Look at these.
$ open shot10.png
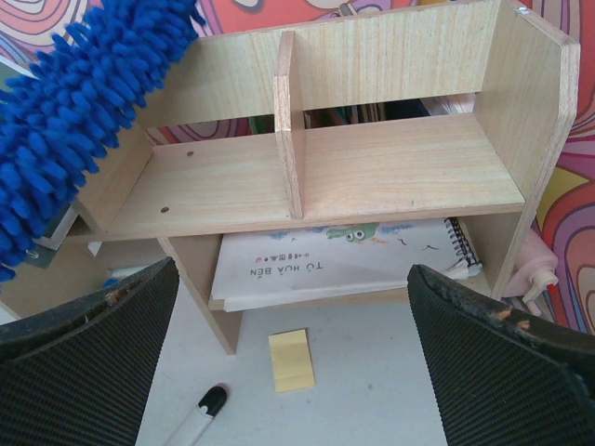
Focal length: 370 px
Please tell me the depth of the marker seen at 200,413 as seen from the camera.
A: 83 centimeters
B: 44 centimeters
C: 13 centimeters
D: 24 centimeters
B
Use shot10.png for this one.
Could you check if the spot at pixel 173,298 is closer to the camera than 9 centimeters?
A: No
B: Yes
A
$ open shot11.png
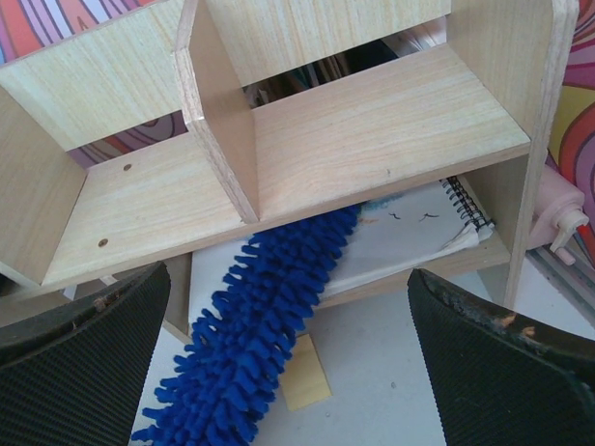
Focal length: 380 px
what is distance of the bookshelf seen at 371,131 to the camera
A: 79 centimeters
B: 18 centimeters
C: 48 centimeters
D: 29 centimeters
D
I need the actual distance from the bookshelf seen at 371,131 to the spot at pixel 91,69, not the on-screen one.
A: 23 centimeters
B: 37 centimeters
A
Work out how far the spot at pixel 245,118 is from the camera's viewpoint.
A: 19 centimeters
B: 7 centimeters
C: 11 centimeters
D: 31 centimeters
D
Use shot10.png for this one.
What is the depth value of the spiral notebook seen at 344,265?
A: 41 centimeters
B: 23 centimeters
A
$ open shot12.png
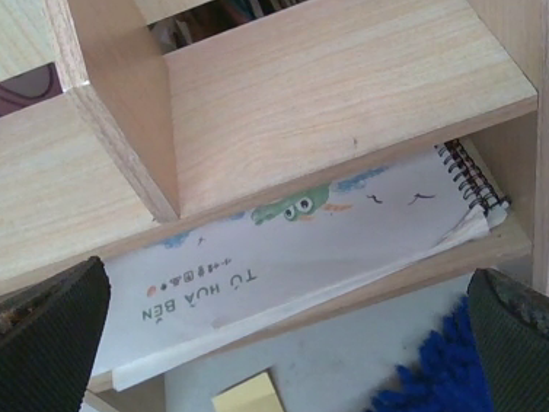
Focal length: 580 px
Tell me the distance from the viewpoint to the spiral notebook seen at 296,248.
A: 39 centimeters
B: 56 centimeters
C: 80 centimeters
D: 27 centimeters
A
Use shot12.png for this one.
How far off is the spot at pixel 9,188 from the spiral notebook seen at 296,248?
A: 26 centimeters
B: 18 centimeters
B
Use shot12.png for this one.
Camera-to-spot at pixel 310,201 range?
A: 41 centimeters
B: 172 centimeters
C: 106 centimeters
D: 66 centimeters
A
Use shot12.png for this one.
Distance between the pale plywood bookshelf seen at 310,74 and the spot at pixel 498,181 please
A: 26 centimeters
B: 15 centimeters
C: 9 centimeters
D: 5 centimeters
B
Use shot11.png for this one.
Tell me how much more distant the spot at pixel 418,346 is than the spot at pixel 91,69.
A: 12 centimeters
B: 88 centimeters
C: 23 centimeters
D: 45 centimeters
A
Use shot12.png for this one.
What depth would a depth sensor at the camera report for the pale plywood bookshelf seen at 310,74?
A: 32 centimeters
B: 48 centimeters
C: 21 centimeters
A
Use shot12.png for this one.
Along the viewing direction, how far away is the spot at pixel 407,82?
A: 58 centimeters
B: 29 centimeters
B
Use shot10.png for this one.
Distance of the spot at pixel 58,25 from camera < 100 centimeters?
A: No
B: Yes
B
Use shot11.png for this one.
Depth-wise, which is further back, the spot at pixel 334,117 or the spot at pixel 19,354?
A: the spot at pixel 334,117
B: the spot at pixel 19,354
A
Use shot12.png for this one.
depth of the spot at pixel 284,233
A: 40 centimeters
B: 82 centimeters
A
